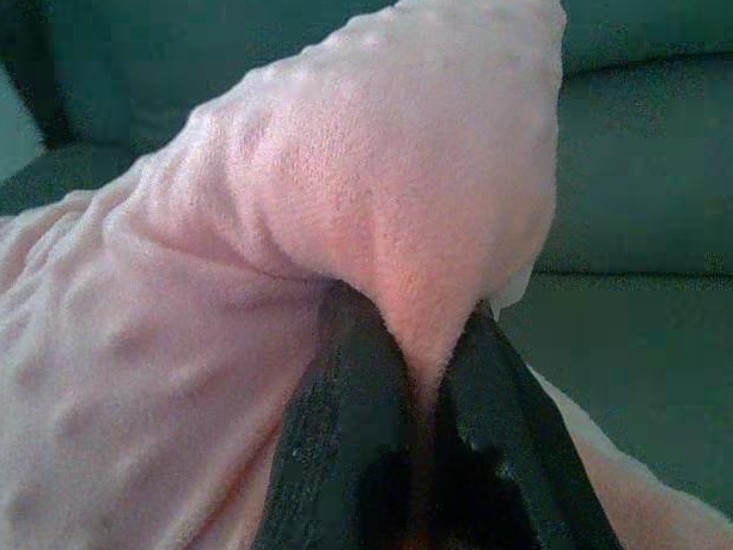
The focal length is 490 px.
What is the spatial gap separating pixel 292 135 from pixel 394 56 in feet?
0.10

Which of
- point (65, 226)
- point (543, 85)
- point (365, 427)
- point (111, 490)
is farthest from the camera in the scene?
point (65, 226)

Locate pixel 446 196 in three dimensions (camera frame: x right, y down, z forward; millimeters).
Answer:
(12, -12, 74)

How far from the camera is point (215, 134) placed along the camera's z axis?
0.10 metres

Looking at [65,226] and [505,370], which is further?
[65,226]

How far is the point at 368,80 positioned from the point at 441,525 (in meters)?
0.07

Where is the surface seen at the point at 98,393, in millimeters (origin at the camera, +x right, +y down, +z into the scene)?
(-52, 23, 93)

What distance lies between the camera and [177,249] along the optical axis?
0.10 meters

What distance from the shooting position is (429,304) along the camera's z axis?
70mm

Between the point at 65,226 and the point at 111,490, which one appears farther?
the point at 65,226

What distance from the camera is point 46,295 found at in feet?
0.37

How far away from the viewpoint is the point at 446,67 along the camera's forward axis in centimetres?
9.3

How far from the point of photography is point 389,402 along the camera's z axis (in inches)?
2.47

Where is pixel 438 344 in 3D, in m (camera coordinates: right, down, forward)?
(0.010, 0.010, 0.069)

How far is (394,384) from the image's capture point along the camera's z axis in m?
0.07

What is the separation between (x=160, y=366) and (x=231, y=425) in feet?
0.06

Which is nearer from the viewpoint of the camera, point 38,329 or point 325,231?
point 325,231

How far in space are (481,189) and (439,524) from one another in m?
0.05

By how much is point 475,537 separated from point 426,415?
17 mm

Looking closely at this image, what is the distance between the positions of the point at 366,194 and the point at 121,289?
0.06 m

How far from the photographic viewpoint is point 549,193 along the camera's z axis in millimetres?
93

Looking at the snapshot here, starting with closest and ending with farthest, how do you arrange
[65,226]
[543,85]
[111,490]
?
[111,490], [543,85], [65,226]

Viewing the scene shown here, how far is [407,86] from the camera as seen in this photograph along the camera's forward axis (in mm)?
85
